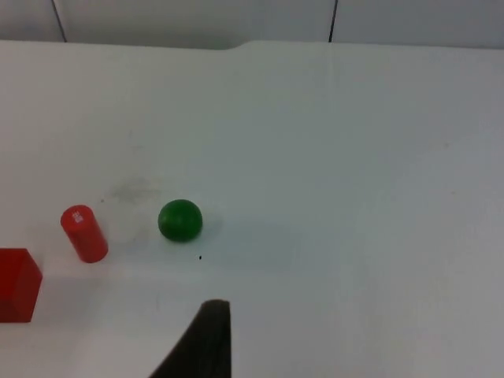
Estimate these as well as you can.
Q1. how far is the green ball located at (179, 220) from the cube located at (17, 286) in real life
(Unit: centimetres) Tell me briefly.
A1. Around 15.0 cm, point to point.

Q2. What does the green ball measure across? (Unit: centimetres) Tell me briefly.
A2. I'd put it at 4.4 cm.

